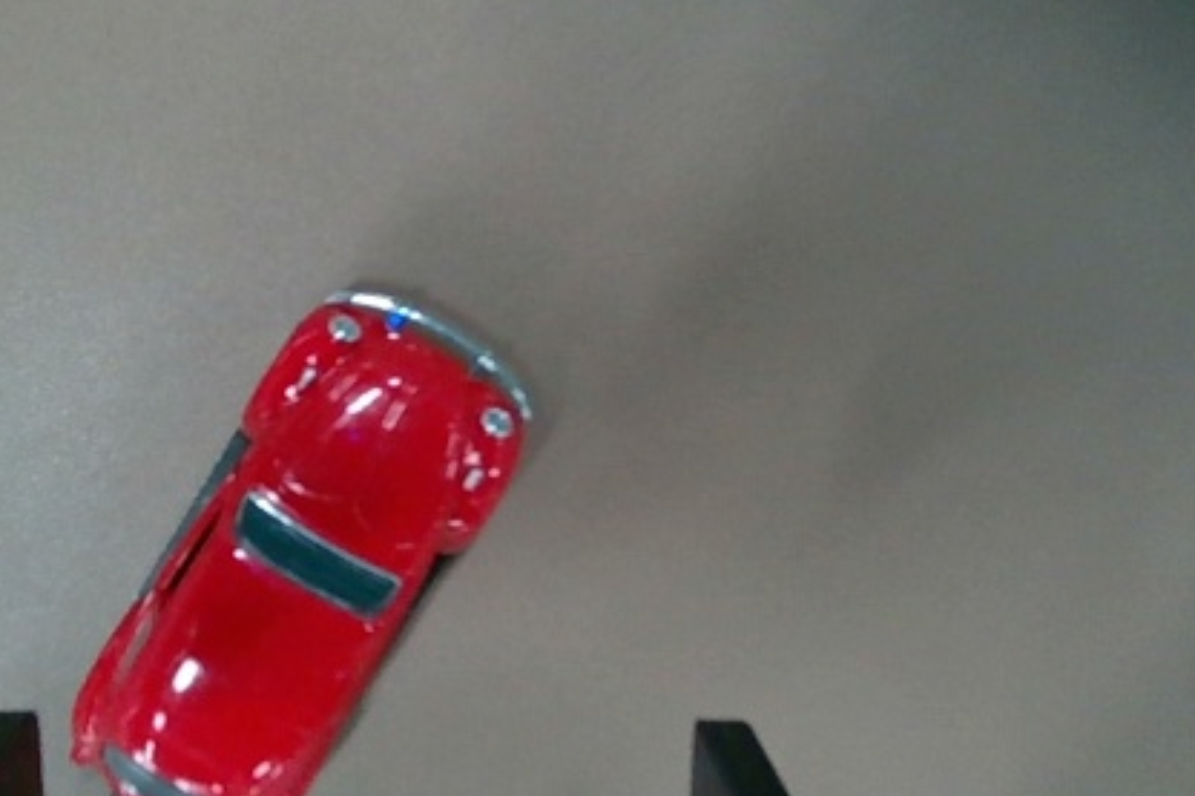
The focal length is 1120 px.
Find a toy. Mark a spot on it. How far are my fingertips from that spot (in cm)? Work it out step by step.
Where the fingertips would meet: at (376, 745), depth ≈ 16.4 cm
Toy: at (363, 472), depth ≈ 19.4 cm
Forward = object depth - fingertip depth = 19.4 - 16.4 = 3.0 cm
Right of the fingertips ≈ -0.4 cm
Down from the fingertips ≈ -3.7 cm
Total distance = sqrt(forward^2 + right^2 + down^2) = sqrt(3.0^2 + (-0.4)^2 + (-3.7)^2) = 4.8 cm
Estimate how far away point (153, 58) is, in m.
0.209
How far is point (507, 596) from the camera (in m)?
0.222
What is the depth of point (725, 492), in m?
0.218
